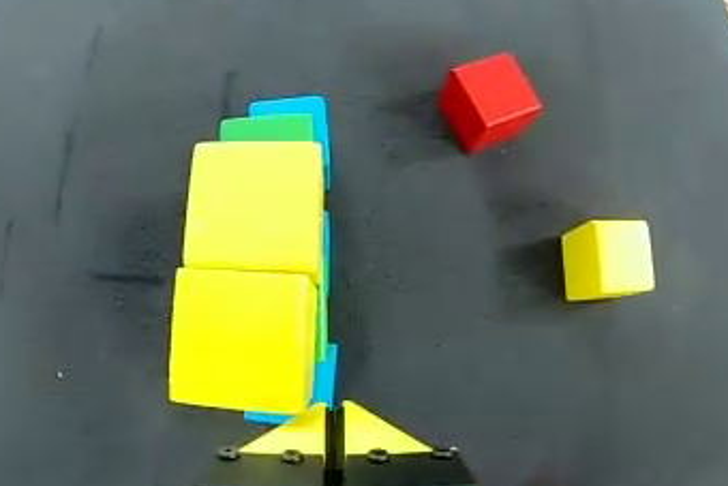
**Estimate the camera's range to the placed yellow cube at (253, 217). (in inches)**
3.9

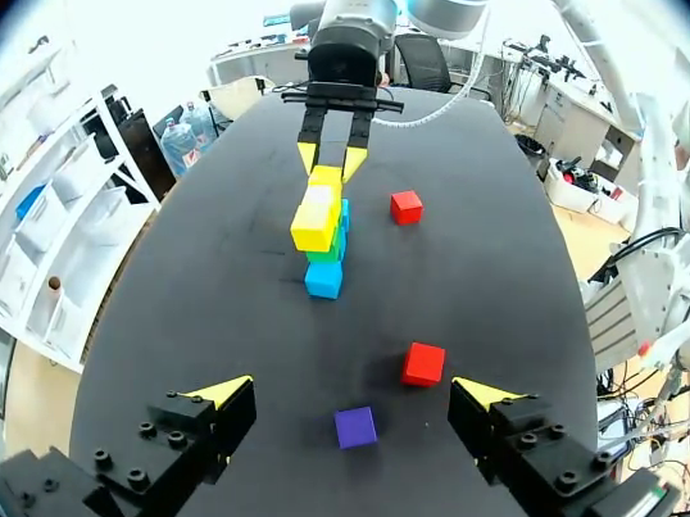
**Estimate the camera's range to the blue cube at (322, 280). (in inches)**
10.4

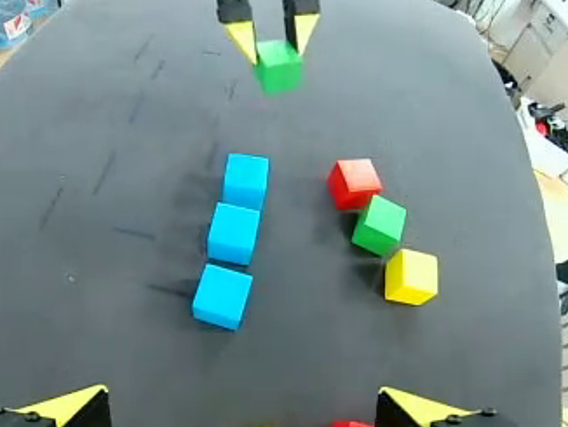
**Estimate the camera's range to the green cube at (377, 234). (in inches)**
10.1

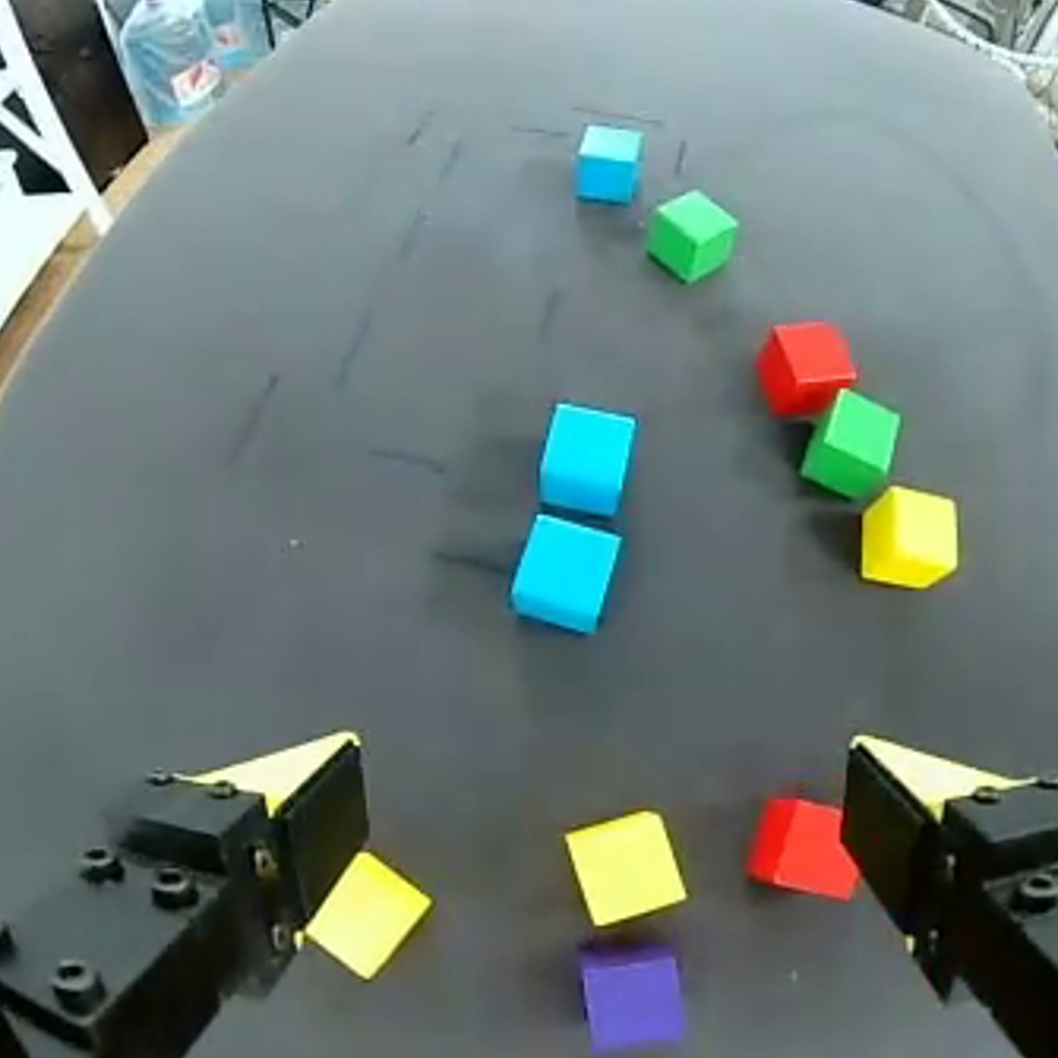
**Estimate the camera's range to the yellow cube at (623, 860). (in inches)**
7.3

